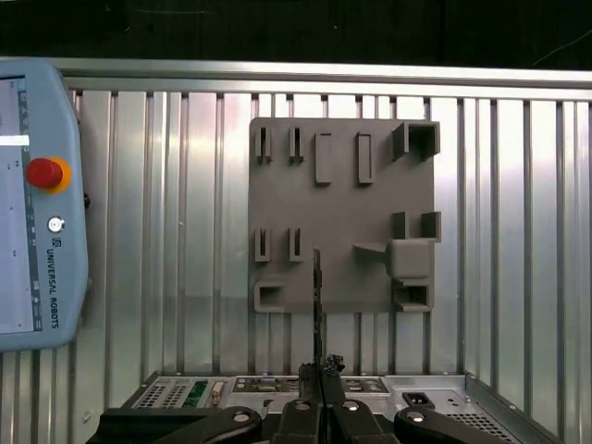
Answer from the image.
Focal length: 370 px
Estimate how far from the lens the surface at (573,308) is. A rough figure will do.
Around 42 centimetres

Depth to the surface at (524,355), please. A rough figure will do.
Around 42 centimetres

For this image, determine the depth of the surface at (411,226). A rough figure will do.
Around 41 centimetres

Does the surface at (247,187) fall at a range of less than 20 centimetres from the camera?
Nope

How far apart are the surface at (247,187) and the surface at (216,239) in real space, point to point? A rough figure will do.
Around 7 centimetres

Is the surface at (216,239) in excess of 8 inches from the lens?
Yep

